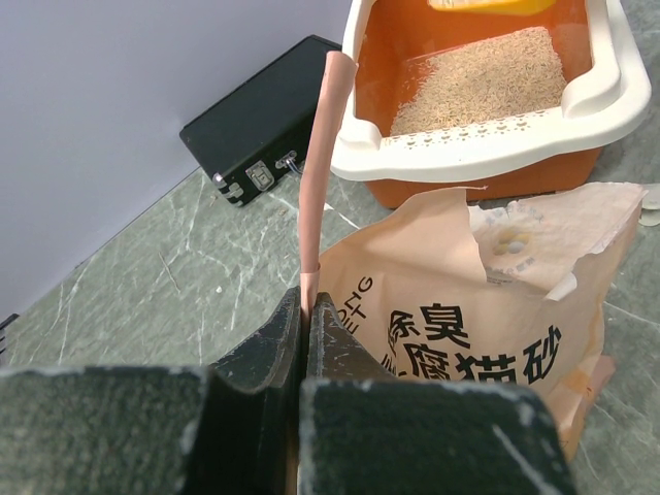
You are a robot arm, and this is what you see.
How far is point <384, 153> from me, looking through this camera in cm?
The depth is 38.8 cm.

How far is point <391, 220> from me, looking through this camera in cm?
The depth is 15.9 cm.

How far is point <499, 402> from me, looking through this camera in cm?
The depth is 3.3 cm.

